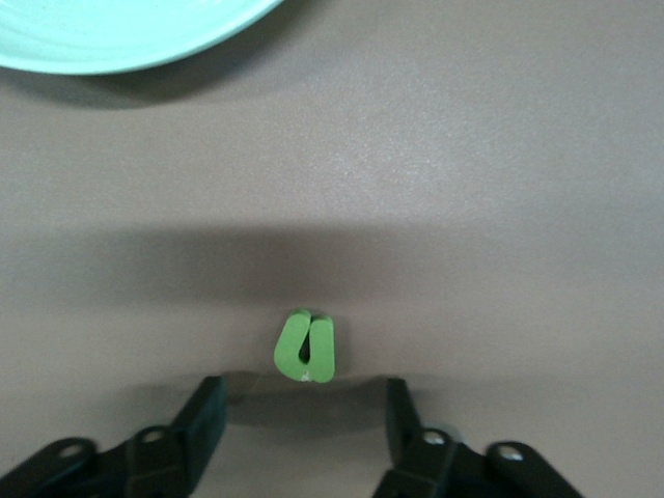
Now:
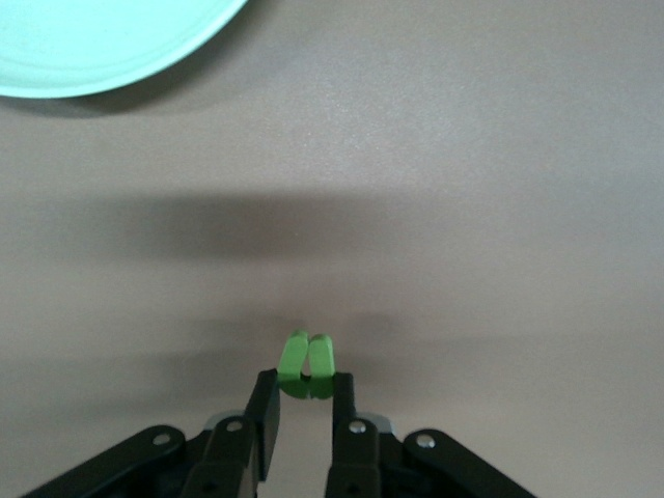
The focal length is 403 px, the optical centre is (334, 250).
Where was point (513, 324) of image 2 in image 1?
[641, 348]
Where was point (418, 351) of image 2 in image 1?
[523, 383]
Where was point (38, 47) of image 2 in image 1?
[80, 27]
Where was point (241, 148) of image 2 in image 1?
[308, 139]
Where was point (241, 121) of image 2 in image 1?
[308, 108]
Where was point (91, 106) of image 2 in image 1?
[136, 95]
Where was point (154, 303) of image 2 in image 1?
[201, 327]
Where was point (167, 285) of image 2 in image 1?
[218, 306]
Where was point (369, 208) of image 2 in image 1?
[462, 207]
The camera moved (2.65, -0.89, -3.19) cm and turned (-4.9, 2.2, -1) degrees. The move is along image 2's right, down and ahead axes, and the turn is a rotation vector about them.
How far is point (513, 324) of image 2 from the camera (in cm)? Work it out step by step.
Match in image 1: (641, 348)
Lens distortion: small
Corrected for the turn = (641, 348) rotated by (4.9, -2.2, 1) degrees = (611, 315)
Shift in x = 611 − 513 = 98 px
Pixels from centre = 611 − 334 = 277 px
Depth = (focal length × move right − pixels from centre × move ahead) ÷ shift = (403 × 2.65 − 277 × (-3.19)) ÷ 98 = (1067.95 − (-883.63)) ÷ 98 = 1951.58 ÷ 98 = 19.9 cm
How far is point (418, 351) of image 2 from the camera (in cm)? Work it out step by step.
Match in image 1: (523, 383)
Lens distortion: small
Corrected for the turn = (523, 383) rotated by (4.9, -2.2, 1) degrees = (498, 347)
Shift in x = 498 − 418 = 80 px
Pixels from centre = 498 − 334 = 164 px
Depth = (focal length × move right − pixels from centre × move ahead) ÷ shift = (403 × 2.65 − 164 × (-3.19)) ÷ 80 = (1067.95 − (-523.16)) ÷ 80 = 1591.11 ÷ 80 = 19.9 cm
